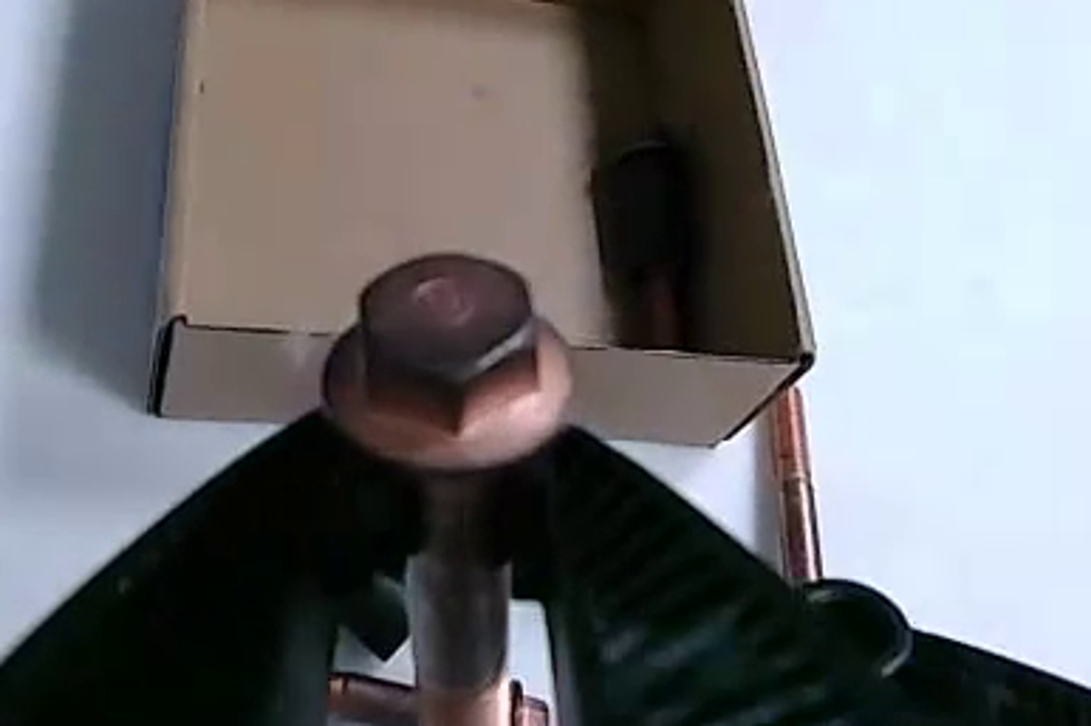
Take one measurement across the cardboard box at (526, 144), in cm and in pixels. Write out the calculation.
Physical span ≈ 15.5 cm
Edge pixels: (172, 116), (778, 165)
Apparent span = sqrt((778 - 172)^2 + (165 - 116)^2) = 608 px
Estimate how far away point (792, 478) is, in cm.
34.0
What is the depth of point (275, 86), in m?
0.367
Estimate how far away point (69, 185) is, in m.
0.332
